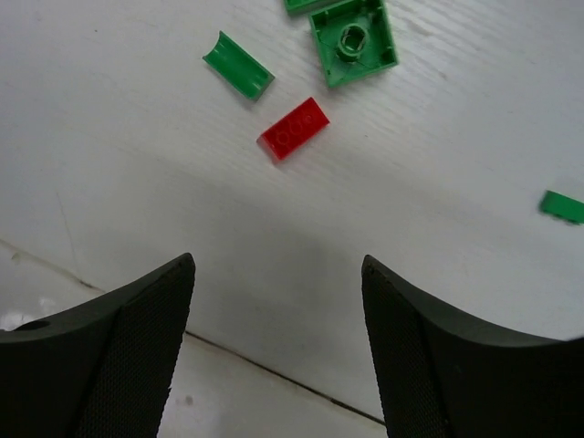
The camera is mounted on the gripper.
Please report the distance between the fingertips and the small green brick located at 554,204. [mm] About 149 millimetres.
What direction, left or right, puts the gripper in line with the long green plastic brick located at 250,78? Left.
Distance of the small glossy red brick located at 303,123 from the gripper fingertips, in mm? About 72 millimetres.
How much reach is still needed along the approach axis to get level with the long green plastic brick located at 250,78, in mm? About 80 millimetres.
